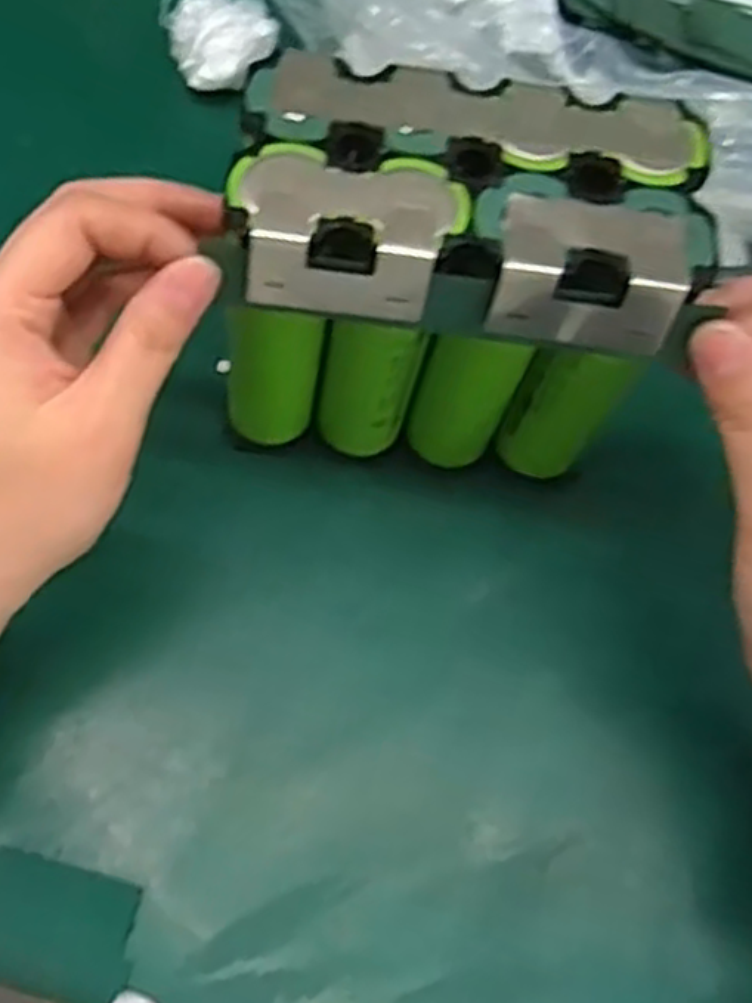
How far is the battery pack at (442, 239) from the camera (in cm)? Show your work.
Opposite edges: (230, 266), (720, 266)
Real span ~ 16.5 cm
Span in the image = 720 - 230 = 490 px
Focal length ~ 1070 px
Distance from the camera = focal length * real span / span in the image = 1070 * 16.5 / 490 = 36.0 cm
